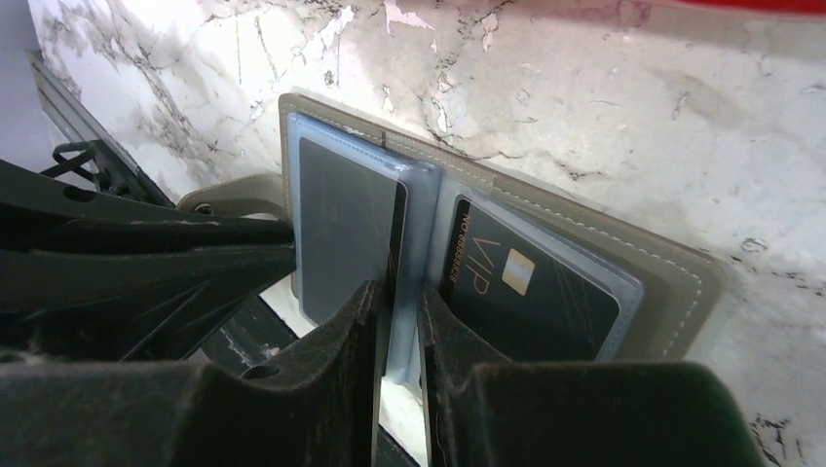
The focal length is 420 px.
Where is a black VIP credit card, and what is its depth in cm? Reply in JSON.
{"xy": [532, 306], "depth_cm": 11.5}
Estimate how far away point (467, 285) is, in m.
0.129
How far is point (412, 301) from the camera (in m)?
0.152
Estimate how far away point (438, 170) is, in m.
0.131
